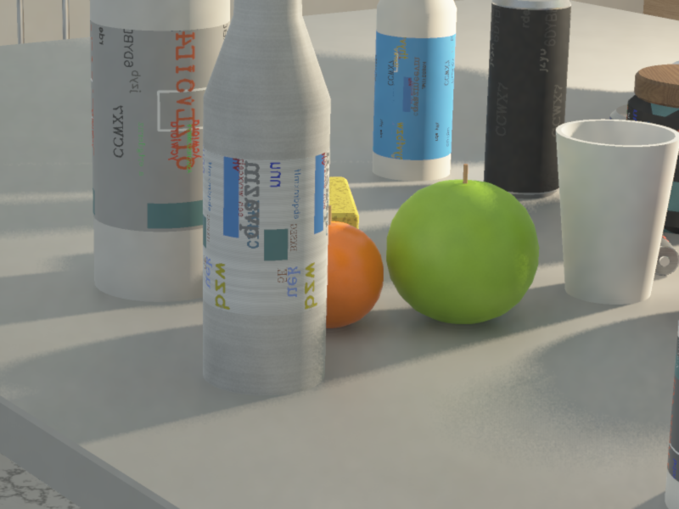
camera range to the can @ (526,95) ... 1.22 m
true distance the cup @ (613,205) to the can @ (526,95) ... 0.23 m
point (344,260) camera distance ... 0.94 m
